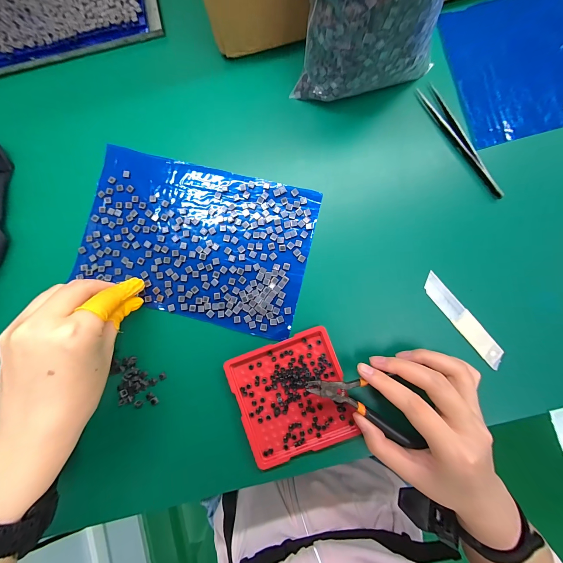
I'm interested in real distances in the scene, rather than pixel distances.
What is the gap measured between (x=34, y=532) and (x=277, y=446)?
175 millimetres

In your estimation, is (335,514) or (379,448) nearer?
(379,448)

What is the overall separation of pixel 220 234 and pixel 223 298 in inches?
2.49

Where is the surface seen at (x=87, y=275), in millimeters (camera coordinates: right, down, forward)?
(-192, -6, 254)

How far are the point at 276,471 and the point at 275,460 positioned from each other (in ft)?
0.040

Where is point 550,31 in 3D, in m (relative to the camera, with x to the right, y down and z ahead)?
(0.263, -0.245, 0.250)

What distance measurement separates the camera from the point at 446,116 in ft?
0.811

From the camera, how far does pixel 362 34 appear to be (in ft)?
0.612

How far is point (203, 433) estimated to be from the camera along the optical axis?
0.812ft

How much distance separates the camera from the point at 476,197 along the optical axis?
0.852 feet

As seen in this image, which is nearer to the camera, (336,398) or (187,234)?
(336,398)

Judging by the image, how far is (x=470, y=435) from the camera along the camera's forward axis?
0.177 m

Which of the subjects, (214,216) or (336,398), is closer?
(336,398)

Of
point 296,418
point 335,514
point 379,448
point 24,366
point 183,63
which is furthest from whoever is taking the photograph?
point 335,514

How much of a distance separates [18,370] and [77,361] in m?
0.032

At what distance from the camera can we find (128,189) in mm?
261

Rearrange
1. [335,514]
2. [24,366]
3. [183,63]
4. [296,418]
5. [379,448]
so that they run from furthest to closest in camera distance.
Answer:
1. [335,514]
2. [183,63]
3. [296,418]
4. [379,448]
5. [24,366]

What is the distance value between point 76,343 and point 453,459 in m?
0.261

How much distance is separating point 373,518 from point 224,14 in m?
0.580

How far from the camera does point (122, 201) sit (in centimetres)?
26.3

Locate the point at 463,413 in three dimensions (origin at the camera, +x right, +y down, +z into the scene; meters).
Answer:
(0.129, 0.093, 0.182)

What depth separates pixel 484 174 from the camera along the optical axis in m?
0.239

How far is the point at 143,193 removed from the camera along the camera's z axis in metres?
0.261
